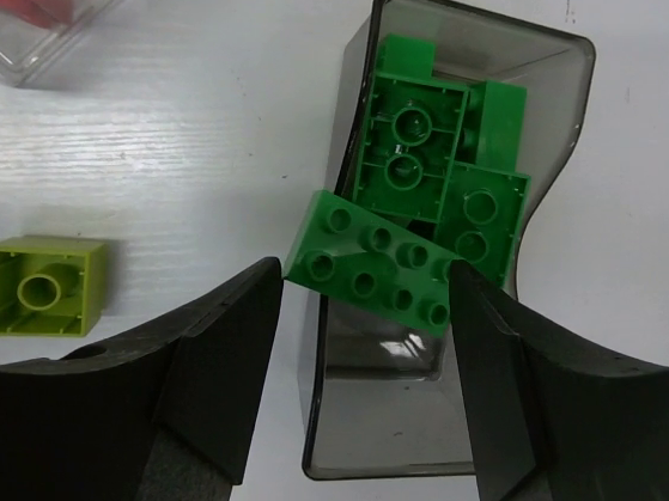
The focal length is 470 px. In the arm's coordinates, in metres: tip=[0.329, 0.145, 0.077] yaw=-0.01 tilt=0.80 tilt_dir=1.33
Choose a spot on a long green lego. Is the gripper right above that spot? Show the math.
Long green lego: pixel (371, 264)
Spot straight below the gripper: (362, 270)
Error right in the image: about 0.003 m
Error up in the image: about 0.001 m
Image right, in the arm's axes = (cos(yaw), sin(yaw)) = (cos(-0.01), sin(-0.01)) = (1.000, -0.010)
Image up, in the arm's axes = (-sin(yaw), cos(yaw)) = (0.010, 1.000)
Move = error right * image right + error up * image up = 0.003 * (1.000, -0.010) + 0.001 * (0.010, 1.000) = (0.003, 0.001) m
Goal = tip + move = (0.329, 0.145) + (0.003, 0.001) = (0.332, 0.146) m
Length of the move = sqrt(0.003^2 + 0.001^2) = 0.003 m
Lined up (within 0.02 m)? 0.003 < 0.02, so yes
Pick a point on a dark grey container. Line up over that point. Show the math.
Dark grey container: pixel (383, 417)
Spot straight below the gripper: (362, 270)
Error right in the image: about 0.015 m
Error up in the image: about -0.070 m
Image right, in the arm's axes = (cos(yaw), sin(yaw)) = (cos(-0.01), sin(-0.01)) = (1.000, -0.010)
Image up, in the arm's axes = (-sin(yaw), cos(yaw)) = (0.010, 1.000)
Move = error right * image right + error up * image up = 0.015 * (1.000, -0.010) + (-0.070) * (0.010, 1.000) = (0.014, -0.070) m
Goal = tip + move = (0.329, 0.145) + (0.014, -0.070) = (0.343, 0.075) m
Length of the move = sqrt(0.014^2 + (-0.070)^2) = 0.071 m
Lined up before moving (within 0.02 m)? 0.071 >= 0.02, so no
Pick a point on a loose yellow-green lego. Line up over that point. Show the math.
Loose yellow-green lego: pixel (48, 283)
Spot straight below the gripper: (362, 270)
Error right in the image: about -0.109 m
Error up in the image: about -0.010 m
Image right, in the arm's axes = (cos(yaw), sin(yaw)) = (cos(-0.01), sin(-0.01)) = (1.000, -0.010)
Image up, in the arm's axes = (-sin(yaw), cos(yaw)) = (0.010, 1.000)
Move = error right * image right + error up * image up = -0.109 * (1.000, -0.010) + (-0.010) * (0.010, 1.000) = (-0.109, -0.009) m
Goal = tip + move = (0.329, 0.145) + (-0.109, -0.009) = (0.220, 0.136) m
Length of the move = sqrt((-0.109)^2 + (-0.009)^2) = 0.109 m
Lined up before moving (within 0.02 m)? 0.109 >= 0.02, so no
